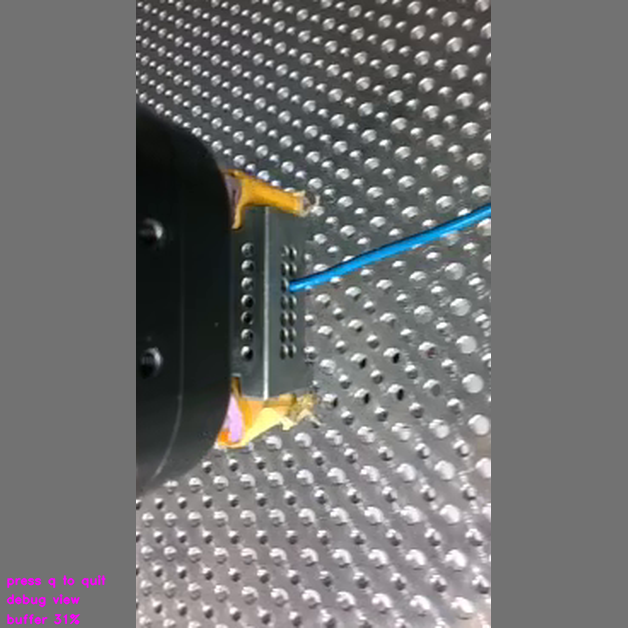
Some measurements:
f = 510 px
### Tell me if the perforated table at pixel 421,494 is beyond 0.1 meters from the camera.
yes

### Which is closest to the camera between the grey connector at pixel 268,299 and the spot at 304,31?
the grey connector at pixel 268,299

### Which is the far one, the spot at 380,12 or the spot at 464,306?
the spot at 380,12

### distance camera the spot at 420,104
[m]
about 0.310 meters

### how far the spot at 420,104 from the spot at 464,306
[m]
about 0.129 meters

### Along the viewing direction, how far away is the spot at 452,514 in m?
about 0.250 meters

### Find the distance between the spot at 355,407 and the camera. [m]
about 0.285 meters

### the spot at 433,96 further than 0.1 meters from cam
yes

